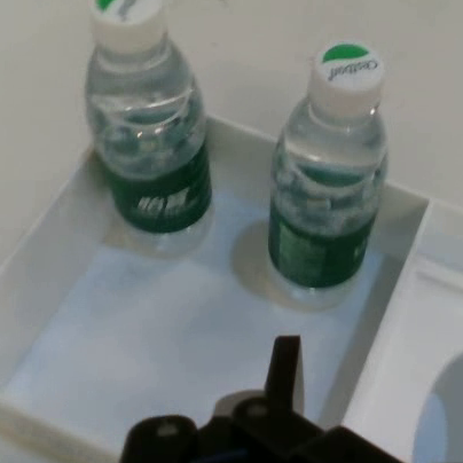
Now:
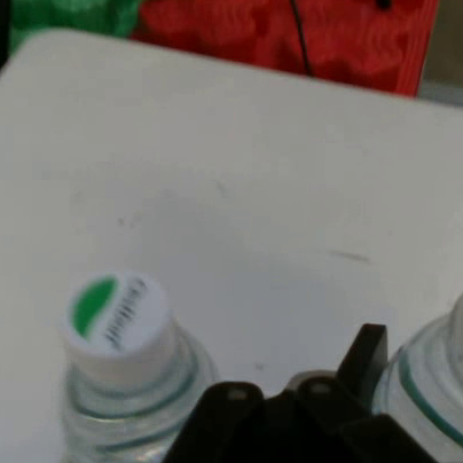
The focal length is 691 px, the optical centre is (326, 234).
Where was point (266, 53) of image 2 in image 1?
out of view
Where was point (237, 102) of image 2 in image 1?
out of view
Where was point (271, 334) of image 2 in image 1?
[252, 113]
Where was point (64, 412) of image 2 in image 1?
[89, 87]
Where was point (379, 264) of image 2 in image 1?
hidden
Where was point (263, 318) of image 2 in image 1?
[247, 101]
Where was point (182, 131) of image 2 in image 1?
out of view
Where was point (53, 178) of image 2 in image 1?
out of view
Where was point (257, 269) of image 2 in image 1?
[246, 65]
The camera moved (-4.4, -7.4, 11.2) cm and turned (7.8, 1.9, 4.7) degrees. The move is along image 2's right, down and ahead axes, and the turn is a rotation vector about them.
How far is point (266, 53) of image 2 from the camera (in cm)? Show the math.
In image 1: out of view, so can't triangulate
Estimated depth ≈ 68.2 cm
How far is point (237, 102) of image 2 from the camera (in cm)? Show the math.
In image 1: out of view, so can't triangulate
Estimated depth ≈ 53.7 cm
